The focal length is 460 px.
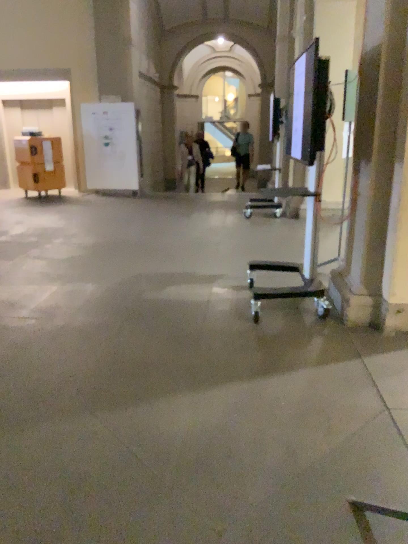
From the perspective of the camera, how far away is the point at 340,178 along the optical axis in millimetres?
4082

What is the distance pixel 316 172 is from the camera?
3.33 metres

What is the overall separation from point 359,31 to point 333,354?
2240 mm

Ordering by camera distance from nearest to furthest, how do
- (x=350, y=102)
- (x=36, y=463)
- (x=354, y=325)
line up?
(x=36, y=463) → (x=354, y=325) → (x=350, y=102)

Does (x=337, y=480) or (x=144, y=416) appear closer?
(x=337, y=480)

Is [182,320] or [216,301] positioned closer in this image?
[182,320]

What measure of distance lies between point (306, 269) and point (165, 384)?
5.21 ft

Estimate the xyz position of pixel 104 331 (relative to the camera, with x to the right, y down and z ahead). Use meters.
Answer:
(-0.69, 0.46, 3.21)

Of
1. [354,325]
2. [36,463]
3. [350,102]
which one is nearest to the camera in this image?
[36,463]

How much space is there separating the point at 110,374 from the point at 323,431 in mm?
1219

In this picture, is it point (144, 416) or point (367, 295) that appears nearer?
point (144, 416)

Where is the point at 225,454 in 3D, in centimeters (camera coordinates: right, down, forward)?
(10, 81, 197)

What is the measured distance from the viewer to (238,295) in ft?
12.8

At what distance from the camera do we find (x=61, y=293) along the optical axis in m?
3.97

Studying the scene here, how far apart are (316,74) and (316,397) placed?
6.09 ft

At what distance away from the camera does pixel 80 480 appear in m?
1.82

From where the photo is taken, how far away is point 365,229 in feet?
10.4

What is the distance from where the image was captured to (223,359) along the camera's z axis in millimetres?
2814

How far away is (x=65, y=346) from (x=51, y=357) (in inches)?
6.1

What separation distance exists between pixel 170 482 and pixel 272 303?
2.04 meters

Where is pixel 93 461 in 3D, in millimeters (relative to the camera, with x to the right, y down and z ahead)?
(-462, 823, 1928)

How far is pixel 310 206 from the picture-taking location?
3.49 m

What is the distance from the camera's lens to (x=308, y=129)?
112 inches
